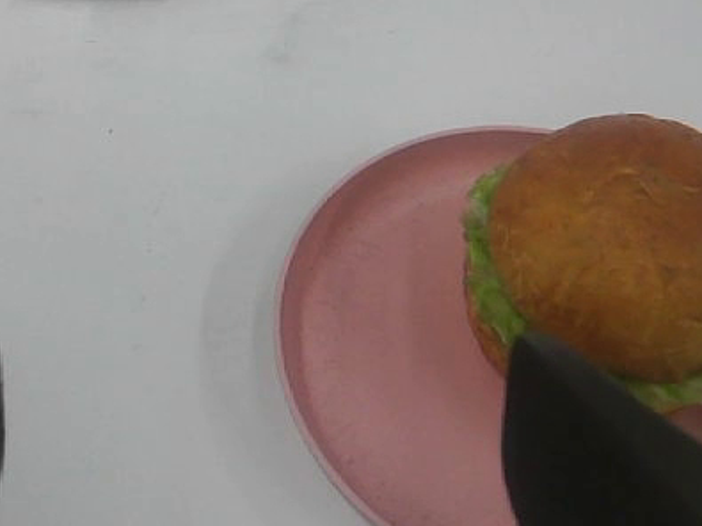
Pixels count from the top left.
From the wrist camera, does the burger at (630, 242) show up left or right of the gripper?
right
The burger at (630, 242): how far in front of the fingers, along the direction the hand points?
approximately 17.5 cm
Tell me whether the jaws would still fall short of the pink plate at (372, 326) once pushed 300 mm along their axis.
no
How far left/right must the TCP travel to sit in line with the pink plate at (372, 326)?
right: 5.5 cm
